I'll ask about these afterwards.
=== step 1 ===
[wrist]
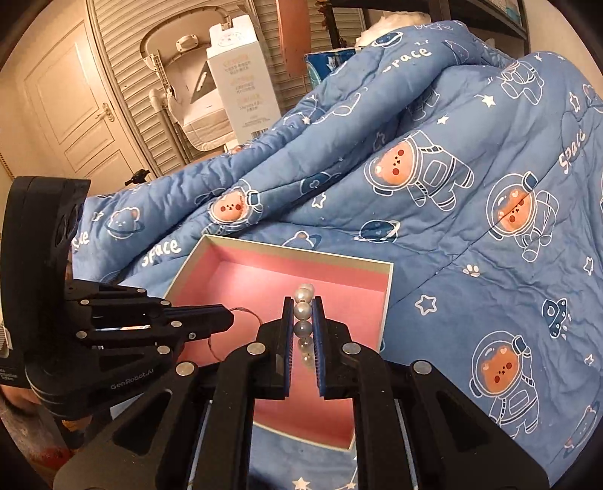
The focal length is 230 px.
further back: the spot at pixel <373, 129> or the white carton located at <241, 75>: The white carton located at <241, 75>
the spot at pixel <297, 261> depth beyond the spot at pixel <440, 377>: 0.170 m
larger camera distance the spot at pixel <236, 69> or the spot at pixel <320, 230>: The spot at pixel <236, 69>
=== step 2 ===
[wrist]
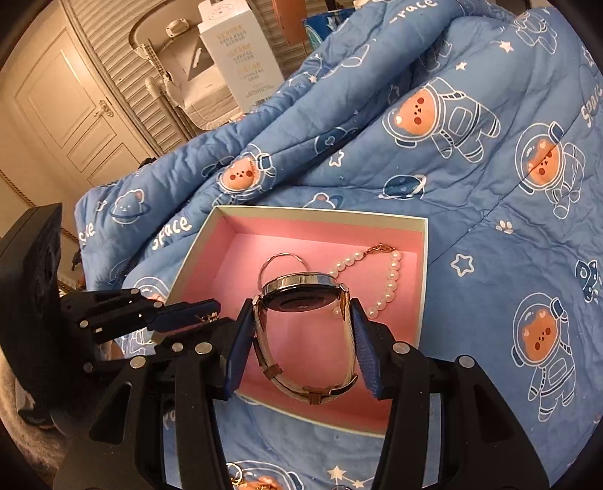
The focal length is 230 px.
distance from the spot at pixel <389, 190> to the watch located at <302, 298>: 0.176 m
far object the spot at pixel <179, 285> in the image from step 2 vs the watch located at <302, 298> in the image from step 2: The spot at pixel <179, 285> in the image from step 2
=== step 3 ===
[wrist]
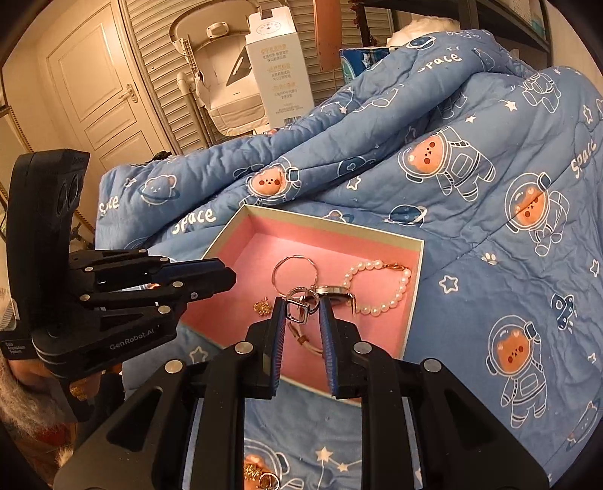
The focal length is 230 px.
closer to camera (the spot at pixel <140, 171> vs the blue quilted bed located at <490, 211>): The blue quilted bed located at <490, 211>
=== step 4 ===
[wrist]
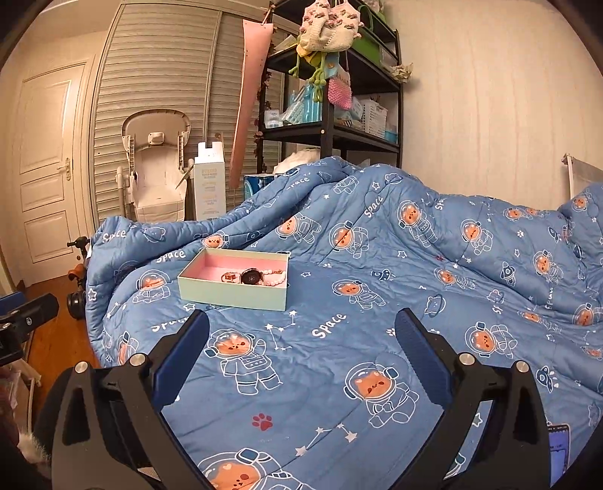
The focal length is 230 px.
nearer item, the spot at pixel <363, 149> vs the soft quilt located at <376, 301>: The soft quilt located at <376, 301>
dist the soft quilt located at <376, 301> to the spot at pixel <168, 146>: 1.539 m
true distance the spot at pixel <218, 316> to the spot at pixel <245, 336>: 0.069 m
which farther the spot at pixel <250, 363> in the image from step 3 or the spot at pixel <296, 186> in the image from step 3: The spot at pixel <296, 186> in the image from step 3
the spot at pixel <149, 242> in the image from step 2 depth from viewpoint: 0.275 m
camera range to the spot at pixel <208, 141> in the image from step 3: 1.122 m
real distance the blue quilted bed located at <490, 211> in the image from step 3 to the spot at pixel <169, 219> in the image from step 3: 0.421 m
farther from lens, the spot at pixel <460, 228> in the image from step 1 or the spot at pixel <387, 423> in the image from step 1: The spot at pixel <460, 228> in the image from step 1
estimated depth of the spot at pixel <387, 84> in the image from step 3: 0.281 m
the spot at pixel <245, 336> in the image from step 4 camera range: 0.321 m
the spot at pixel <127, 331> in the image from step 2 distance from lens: 0.124 m
